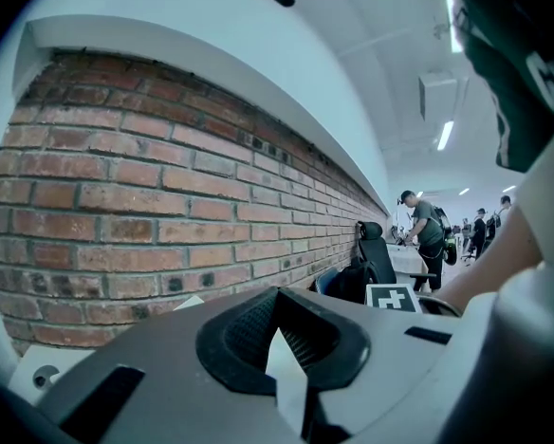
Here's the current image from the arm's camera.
Q1. Let me know the depth of pixel (x=264, y=270). I need it in millimetres. Format: JSON
A1. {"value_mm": 444}

Q2. Let me know the depth of pixel (x=346, y=221). I need it in millimetres. Format: JSON
A2. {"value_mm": 986}

Q3. Let me know the depth of pixel (x=280, y=292). I need it in millimetres. Format: JSON
A3. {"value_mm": 99}

Q4. Let me know the depth of pixel (x=252, y=136). I need it in millimetres. Format: JSON
A4. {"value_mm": 420}

Q5. Let me know the depth of pixel (x=215, y=177). I need it in millimetres. Format: JSON
A5. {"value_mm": 339}

Q6. Let me know the depth of pixel (x=213, y=158). I need it in millimetres. Format: JSON
A6. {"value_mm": 334}

Q7. Camera-to-pixel (x=191, y=131) range, in millimetres? Format: JSON
A7. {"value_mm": 287}

Q8. distance from pixel (x=215, y=177) to pixel (x=191, y=131), in millimetres? Format: JSON
A8. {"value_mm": 136}

